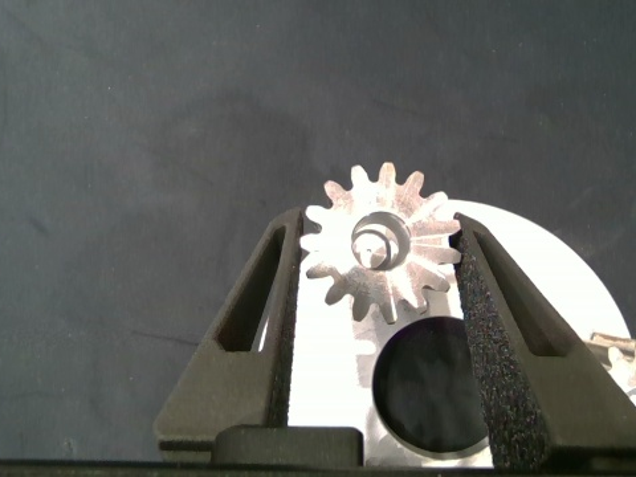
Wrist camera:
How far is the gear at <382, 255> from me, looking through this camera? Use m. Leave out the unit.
0.113

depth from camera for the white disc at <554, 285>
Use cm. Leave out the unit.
15.5

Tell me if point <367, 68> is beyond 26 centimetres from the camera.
nope

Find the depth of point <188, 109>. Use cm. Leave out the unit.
18.9

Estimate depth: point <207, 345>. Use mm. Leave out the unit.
78

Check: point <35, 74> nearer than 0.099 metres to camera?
nope

